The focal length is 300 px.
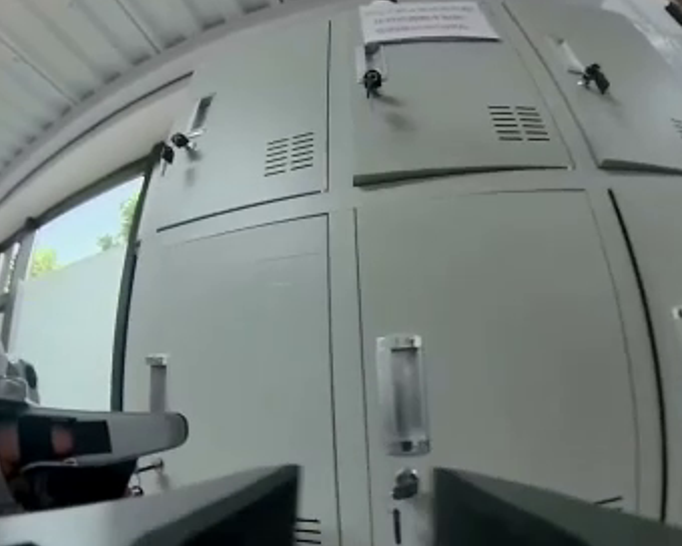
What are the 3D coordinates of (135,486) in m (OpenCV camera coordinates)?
(-0.256, 0.248, 0.273)

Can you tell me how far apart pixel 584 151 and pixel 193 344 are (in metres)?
0.516

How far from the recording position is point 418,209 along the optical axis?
316 mm

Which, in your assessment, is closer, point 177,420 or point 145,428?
point 145,428

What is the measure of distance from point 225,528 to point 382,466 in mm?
215

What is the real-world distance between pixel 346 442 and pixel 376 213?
0.769 feet

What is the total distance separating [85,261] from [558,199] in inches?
94.22

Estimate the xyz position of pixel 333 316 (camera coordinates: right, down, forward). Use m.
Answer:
(-0.007, 0.042, 0.297)

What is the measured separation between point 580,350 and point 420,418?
164 millimetres

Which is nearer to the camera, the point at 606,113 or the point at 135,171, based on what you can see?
the point at 606,113

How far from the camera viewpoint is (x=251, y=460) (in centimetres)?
26.3

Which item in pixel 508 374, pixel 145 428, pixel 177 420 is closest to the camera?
pixel 145 428

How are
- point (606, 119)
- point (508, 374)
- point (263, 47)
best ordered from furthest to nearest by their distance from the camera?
point (263, 47) → point (606, 119) → point (508, 374)

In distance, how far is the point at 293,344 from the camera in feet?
0.973

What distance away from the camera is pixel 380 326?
281mm

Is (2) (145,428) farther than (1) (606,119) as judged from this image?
No

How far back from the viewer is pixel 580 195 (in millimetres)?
278

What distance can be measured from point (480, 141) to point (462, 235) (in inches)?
5.00

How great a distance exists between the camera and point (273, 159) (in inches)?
15.54

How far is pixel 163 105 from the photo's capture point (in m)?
1.461

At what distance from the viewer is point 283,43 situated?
510mm

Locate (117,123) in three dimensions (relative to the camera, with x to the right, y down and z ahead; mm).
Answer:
(-1293, -906, 1506)

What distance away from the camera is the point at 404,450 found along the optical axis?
0.234 m
